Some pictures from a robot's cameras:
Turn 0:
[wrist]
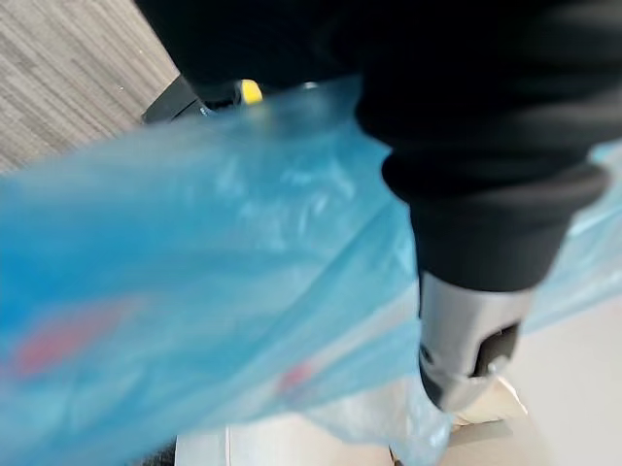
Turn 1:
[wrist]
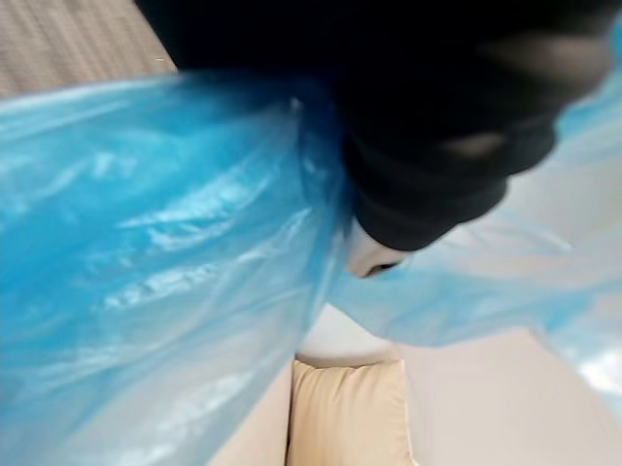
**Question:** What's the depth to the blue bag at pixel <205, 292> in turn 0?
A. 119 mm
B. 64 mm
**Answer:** A

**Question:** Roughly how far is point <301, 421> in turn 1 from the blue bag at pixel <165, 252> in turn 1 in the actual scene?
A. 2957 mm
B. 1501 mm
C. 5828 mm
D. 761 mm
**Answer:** D

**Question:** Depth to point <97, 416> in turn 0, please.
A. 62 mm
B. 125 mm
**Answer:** B

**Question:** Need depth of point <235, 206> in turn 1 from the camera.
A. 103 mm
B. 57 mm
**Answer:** A

